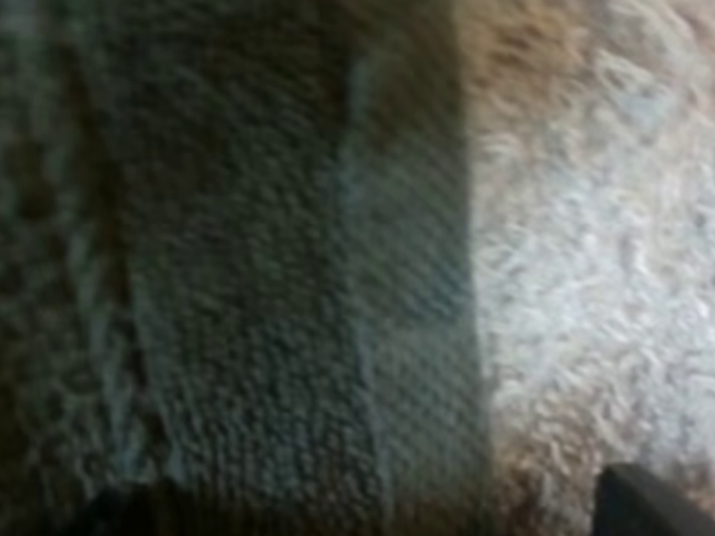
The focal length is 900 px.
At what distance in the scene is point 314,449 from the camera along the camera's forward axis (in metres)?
0.12

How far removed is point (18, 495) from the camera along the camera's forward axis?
0.371 ft

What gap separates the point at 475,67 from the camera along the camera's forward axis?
0.12 meters

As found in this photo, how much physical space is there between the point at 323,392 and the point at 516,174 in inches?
1.48

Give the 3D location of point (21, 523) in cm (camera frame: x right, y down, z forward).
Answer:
(-4.3, 3.3, 11.3)

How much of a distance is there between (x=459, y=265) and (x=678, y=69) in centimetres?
3.8

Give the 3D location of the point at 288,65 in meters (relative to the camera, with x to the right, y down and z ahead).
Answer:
(-0.009, -0.026, 0.115)

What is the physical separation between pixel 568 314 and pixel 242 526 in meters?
0.05

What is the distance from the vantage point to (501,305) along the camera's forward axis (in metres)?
0.12

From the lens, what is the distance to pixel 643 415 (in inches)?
4.63

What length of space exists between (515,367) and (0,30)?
78mm

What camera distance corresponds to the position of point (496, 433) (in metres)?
0.12

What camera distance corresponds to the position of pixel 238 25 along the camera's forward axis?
11.5 centimetres

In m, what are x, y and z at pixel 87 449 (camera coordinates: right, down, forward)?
(-0.034, 0.023, 0.113)

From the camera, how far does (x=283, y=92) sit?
11.5cm

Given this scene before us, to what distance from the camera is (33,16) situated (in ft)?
0.37
